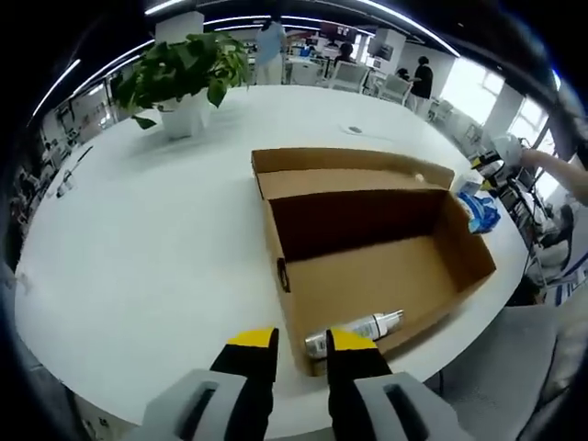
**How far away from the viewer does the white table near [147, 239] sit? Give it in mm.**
231 millimeters

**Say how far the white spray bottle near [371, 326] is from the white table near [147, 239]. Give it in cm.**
33.2 centimeters

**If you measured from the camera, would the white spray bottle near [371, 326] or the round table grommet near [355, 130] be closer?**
the white spray bottle

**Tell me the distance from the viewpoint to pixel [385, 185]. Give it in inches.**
9.1 inches

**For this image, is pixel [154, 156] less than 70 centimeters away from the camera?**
yes

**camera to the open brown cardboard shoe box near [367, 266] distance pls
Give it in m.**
0.251 meters

